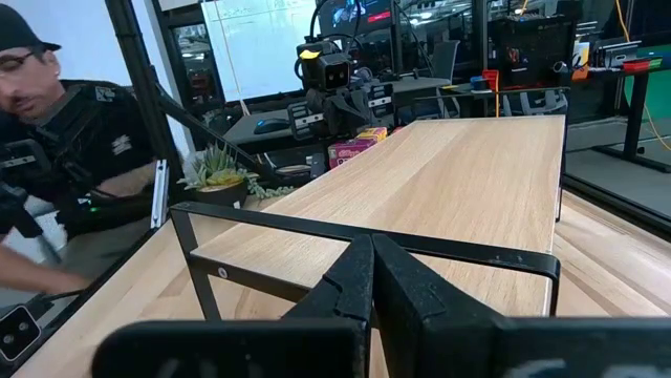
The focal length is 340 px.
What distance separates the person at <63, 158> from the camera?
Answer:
655 mm.
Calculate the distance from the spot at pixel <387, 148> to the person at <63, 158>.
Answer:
649 mm.
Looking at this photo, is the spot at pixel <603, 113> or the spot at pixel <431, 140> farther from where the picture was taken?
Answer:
The spot at pixel <603, 113>.
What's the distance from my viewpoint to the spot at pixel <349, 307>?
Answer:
62 mm.
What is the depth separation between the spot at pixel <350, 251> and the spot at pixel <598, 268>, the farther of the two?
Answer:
277 mm.
